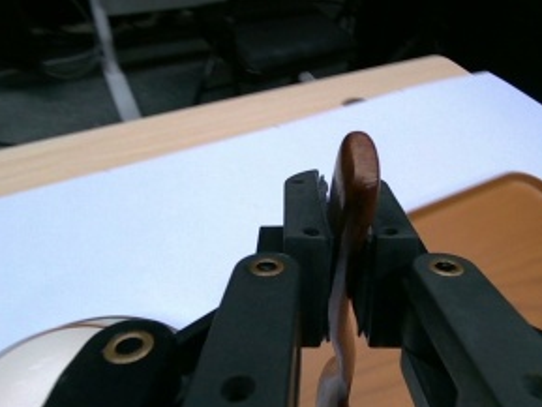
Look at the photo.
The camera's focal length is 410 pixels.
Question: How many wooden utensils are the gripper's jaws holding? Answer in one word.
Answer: One

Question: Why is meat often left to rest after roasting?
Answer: Resting helps the meat keep more of its juices when it's cut.

Question: How far away from the viewer does the spot at pixel (383, 147) sit in inches? Just the number.
Answer: 18.9

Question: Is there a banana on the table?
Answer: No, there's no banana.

Question: what is distance of the spot at pixel (83, 147) to the camera
I need it in inches. Just the number.
Answer: 19.5

Question: Estimate depth: the wooden spoon at (353, 227). I need it in inches. Just the number.
Answer: 3.3

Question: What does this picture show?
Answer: A black gripper holds a wooden utensil above a table covered with a white sheet, with a brown tray and part of a round white dish nearby.

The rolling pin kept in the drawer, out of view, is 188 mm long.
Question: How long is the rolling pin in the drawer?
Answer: The rolling pin is 188 mm long.

